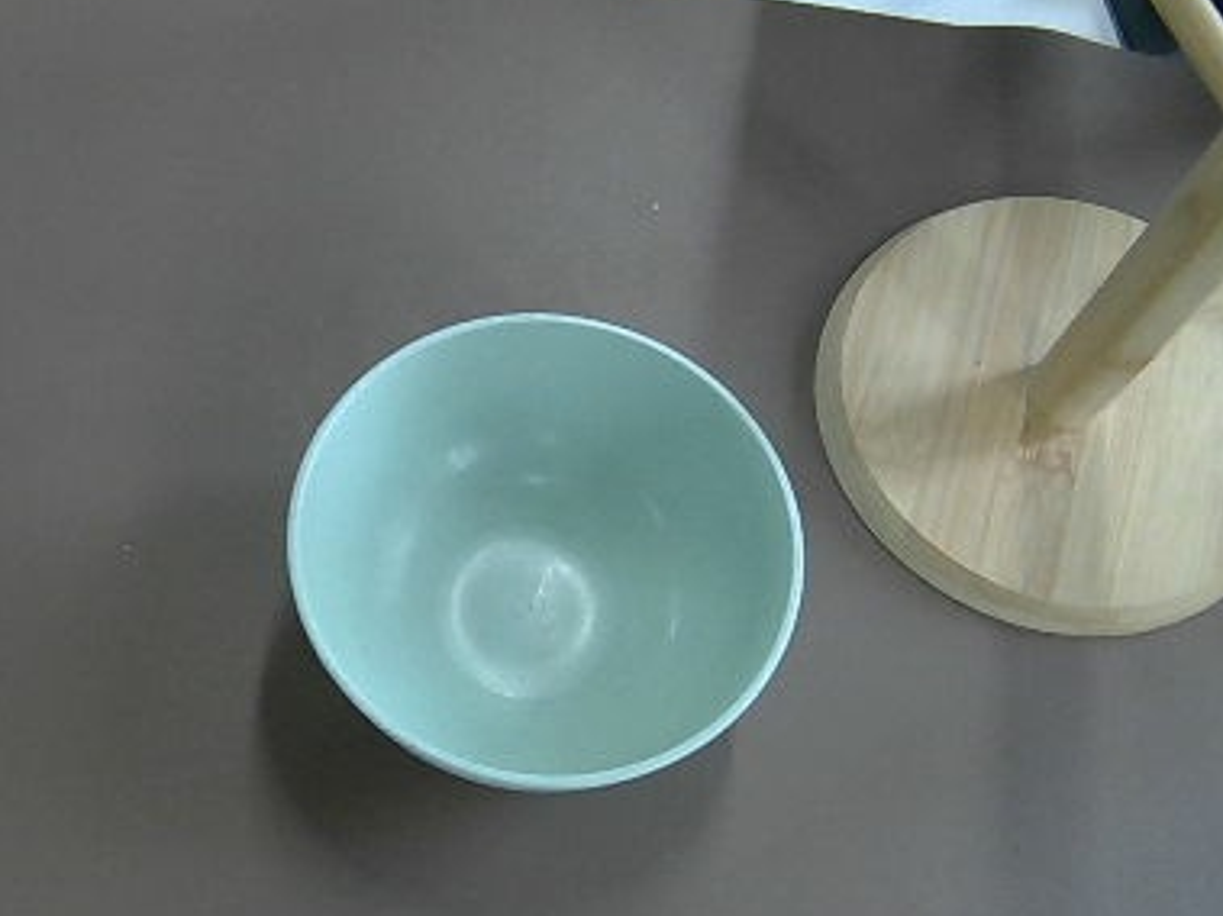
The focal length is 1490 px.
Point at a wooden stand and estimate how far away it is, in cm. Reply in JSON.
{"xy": [1056, 414], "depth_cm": 44.8}
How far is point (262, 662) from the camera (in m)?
0.43
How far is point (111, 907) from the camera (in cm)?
40.2
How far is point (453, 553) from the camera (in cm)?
43.0
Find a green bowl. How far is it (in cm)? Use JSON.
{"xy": [550, 530], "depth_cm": 43.3}
